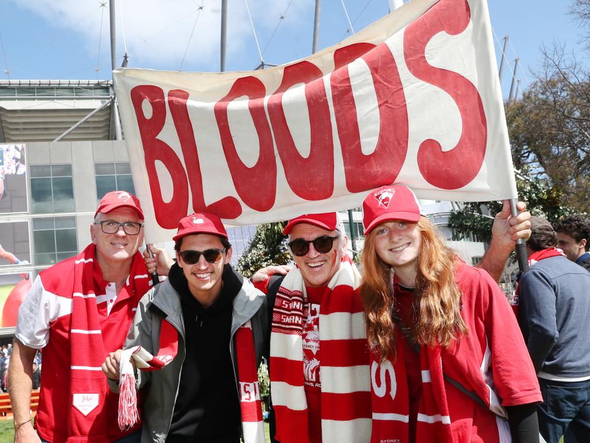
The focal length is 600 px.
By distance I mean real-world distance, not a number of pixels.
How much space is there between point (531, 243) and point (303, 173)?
177 centimetres

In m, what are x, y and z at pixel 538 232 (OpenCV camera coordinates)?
(1.66, 0.08, 4.21)

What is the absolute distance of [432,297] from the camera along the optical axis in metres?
2.39

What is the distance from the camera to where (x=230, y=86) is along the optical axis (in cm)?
387

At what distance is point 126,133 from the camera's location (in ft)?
13.4

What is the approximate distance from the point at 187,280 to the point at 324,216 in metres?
0.83

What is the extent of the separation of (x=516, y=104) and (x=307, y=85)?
37264 millimetres

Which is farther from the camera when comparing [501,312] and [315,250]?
[315,250]

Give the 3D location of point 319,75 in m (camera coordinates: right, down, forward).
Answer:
(0.15, -0.89, 3.70)

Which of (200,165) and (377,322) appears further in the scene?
(200,165)

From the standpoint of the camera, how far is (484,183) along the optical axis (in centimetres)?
312

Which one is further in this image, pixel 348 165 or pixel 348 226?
pixel 348 226

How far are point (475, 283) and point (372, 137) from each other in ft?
4.15

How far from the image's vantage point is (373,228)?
258cm

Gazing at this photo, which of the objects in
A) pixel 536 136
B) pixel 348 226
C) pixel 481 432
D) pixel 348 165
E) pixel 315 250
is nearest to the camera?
pixel 481 432

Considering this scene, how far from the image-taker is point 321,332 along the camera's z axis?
2.79 metres

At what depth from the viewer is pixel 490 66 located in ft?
10.3

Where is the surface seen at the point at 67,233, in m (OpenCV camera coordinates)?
(-15.88, 0.83, 41.14)

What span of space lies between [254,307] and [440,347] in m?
1.11

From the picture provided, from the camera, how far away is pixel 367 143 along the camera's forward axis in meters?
3.43

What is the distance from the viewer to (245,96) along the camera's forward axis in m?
3.85

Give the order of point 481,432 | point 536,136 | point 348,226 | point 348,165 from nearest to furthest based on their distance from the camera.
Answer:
point 481,432 < point 348,165 < point 536,136 < point 348,226

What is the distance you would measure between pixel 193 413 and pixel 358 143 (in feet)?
5.64
